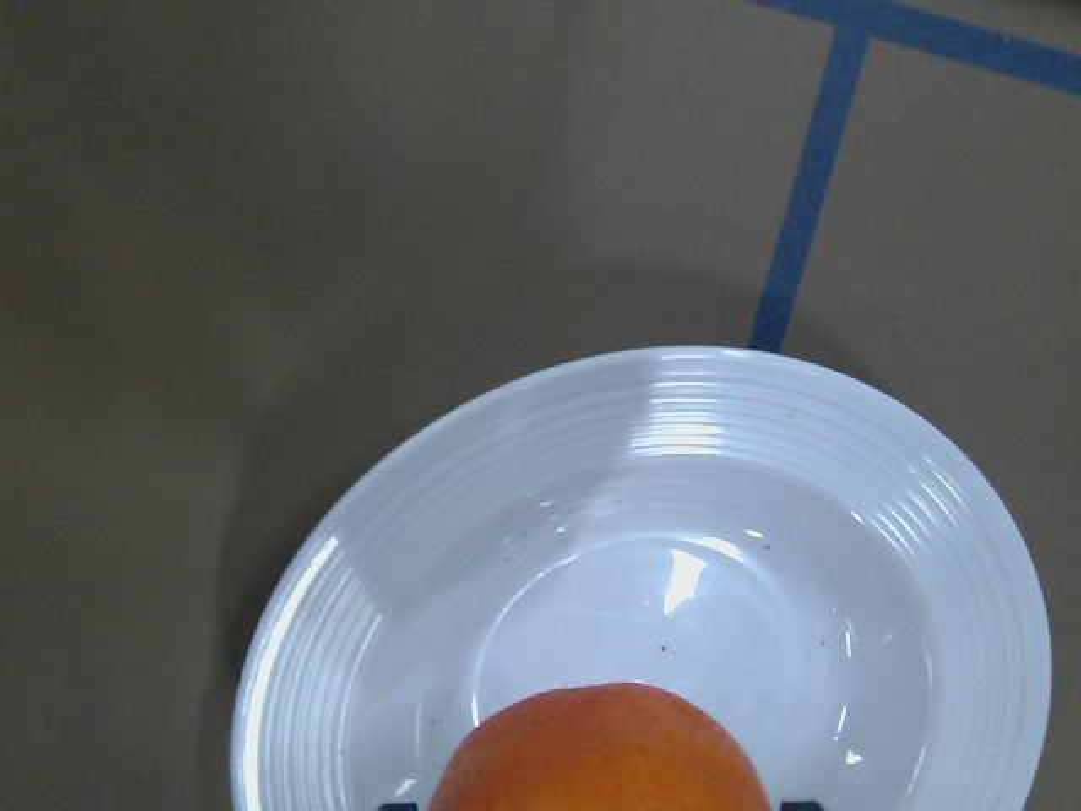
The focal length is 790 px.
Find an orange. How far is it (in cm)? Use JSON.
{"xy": [602, 754], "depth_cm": 13.9}
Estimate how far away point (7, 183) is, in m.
0.196
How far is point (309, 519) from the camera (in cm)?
22.1
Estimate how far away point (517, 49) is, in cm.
20.4
